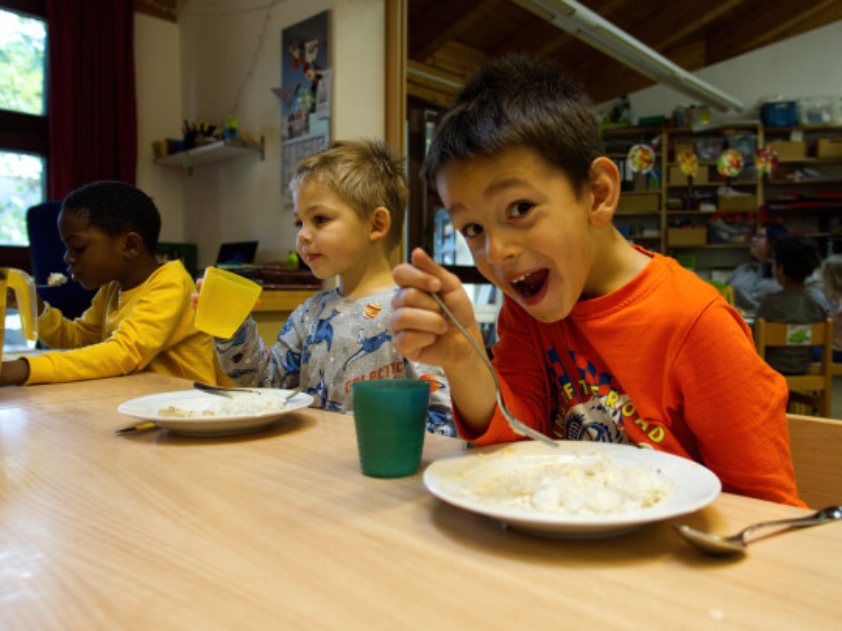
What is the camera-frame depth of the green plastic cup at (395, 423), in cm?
66.0
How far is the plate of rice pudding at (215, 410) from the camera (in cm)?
93.1
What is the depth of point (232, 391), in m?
1.101
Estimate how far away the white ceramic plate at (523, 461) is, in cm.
57.3
